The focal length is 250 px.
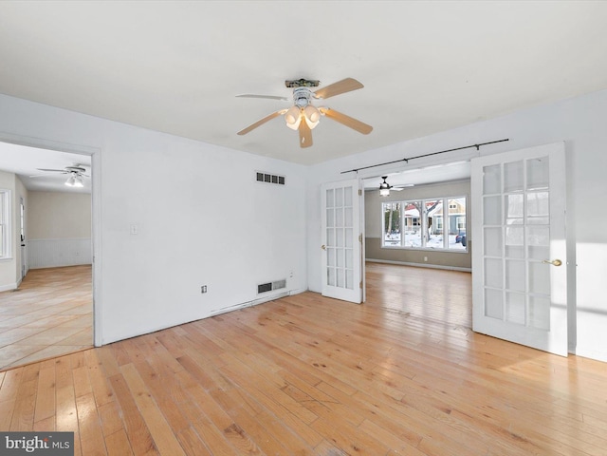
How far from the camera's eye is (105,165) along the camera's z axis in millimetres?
2881

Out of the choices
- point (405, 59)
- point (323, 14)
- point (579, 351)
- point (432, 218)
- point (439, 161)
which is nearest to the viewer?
point (323, 14)

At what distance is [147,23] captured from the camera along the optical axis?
155 centimetres

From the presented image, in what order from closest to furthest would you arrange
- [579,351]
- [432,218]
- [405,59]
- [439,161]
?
[405,59]
[579,351]
[439,161]
[432,218]

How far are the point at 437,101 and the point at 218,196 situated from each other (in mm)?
3044

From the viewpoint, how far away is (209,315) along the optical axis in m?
3.71

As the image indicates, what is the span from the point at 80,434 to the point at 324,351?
1968mm

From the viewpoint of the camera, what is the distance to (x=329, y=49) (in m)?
1.78

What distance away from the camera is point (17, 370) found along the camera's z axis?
2.36 metres

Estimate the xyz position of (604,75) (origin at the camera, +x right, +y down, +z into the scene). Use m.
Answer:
(2.57, -1.30, 2.16)

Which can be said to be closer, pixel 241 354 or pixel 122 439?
pixel 122 439

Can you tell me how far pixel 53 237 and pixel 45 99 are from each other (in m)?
7.87

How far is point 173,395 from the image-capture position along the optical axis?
6.51 feet

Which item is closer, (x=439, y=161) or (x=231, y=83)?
(x=231, y=83)

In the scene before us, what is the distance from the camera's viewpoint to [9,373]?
2293mm

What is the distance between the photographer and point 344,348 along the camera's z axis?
274 cm

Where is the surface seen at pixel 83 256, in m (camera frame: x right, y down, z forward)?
(-7.44, 0.95, 8.56)

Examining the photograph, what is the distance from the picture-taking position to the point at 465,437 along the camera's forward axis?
1.56 m

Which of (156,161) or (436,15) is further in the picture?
(156,161)

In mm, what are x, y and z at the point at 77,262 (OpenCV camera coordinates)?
(-7595, 1162, 8484)

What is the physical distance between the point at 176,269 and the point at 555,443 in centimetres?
380

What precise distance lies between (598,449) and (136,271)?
4.16m

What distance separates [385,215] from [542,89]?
22.0 ft
